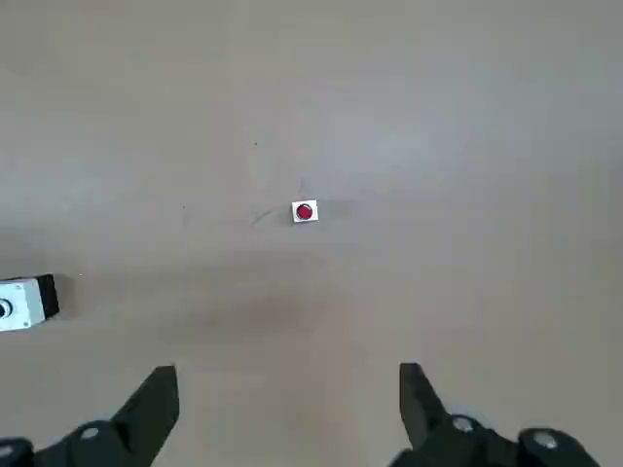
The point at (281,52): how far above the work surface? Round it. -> Around 0.00 metres.
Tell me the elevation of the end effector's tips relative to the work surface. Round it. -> Around 0.46 metres.
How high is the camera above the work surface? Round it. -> Around 0.61 metres.
